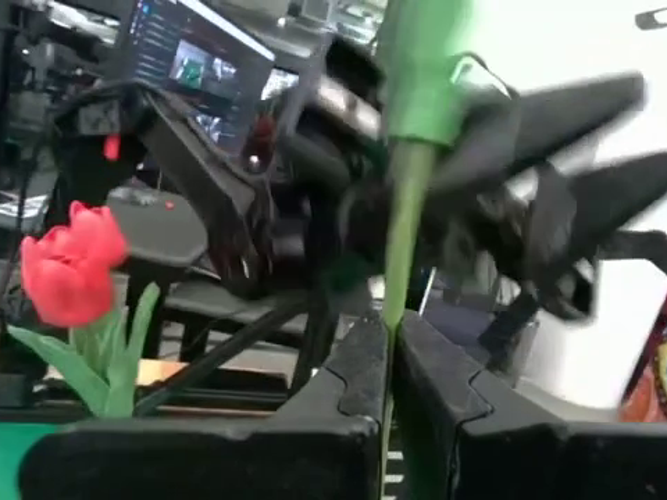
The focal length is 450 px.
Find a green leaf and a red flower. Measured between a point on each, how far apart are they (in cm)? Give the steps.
Green leaf: at (54, 352), depth ≈ 27.4 cm
Red flower: at (70, 261), depth ≈ 25.5 cm
Offset across the image ≈ 6.0 cm
Depth offset = 27.4 − 25.5 = 1.9 cm
Straight-line distance = √(offset across the image² + depth offset²) = √(6.0² + 1.9²) = 6.3 cm
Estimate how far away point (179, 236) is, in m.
0.974
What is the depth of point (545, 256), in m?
0.190
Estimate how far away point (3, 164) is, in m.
0.852
